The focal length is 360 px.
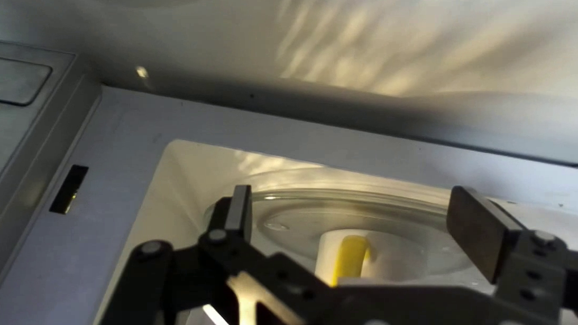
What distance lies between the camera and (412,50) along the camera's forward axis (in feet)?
0.57

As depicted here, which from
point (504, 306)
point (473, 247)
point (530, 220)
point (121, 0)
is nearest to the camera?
point (504, 306)

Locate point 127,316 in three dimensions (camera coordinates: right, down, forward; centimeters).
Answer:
(-3.6, 3.4, 8.1)

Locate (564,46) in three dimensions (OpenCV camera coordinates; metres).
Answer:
(0.117, -0.049, 0.157)

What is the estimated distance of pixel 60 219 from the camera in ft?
0.60

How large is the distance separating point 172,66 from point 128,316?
0.17 meters

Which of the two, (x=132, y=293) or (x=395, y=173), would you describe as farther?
(x=395, y=173)

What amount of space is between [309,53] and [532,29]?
0.10 m

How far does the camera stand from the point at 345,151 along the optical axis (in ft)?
0.68

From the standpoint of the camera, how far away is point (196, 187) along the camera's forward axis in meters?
0.25

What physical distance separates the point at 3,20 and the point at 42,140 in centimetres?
8.9

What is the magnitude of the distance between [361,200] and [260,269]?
138mm

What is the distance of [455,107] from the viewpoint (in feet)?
0.67

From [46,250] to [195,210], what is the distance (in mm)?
113

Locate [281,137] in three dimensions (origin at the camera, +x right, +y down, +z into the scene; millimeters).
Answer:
(-5, -15, 212)

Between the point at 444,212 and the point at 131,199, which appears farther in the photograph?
the point at 444,212

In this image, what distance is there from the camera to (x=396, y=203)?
216 millimetres

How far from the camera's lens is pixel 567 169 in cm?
20.9

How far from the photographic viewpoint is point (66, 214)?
0.18m

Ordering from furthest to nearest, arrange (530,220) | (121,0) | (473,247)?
(530,220) → (121,0) → (473,247)

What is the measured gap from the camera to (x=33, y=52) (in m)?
0.20

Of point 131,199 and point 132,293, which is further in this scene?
point 131,199

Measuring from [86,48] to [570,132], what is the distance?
11.16 inches
